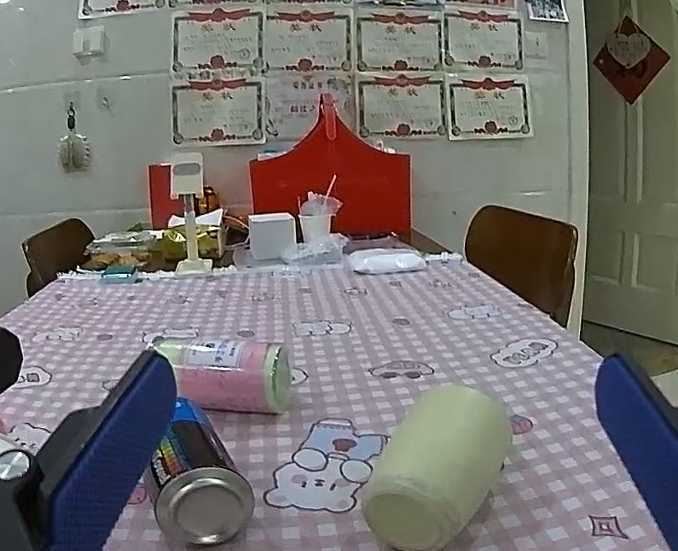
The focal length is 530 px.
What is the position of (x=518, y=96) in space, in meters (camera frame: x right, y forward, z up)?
(0.568, 1.539, 0.561)

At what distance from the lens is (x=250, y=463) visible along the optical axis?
0.414 meters

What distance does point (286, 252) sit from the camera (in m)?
1.131

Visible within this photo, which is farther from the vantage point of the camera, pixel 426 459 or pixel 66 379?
pixel 66 379

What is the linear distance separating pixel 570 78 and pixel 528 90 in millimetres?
171

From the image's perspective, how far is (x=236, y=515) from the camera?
309 mm

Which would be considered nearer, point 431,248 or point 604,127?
point 431,248

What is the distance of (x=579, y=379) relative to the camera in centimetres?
51.3

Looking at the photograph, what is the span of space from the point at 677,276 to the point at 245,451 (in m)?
2.348

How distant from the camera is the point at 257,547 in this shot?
31.7cm

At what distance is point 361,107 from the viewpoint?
1.498 meters

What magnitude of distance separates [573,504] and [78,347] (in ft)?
1.998

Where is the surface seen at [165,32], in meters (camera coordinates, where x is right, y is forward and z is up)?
(-0.527, 1.382, 0.698)

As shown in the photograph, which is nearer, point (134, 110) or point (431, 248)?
point (431, 248)

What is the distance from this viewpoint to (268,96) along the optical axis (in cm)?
146.2

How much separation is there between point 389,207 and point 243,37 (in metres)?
0.660

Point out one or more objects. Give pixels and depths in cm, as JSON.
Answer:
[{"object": "pale cream cup", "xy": [438, 472], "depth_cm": 29.2}]

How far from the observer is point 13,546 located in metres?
0.056
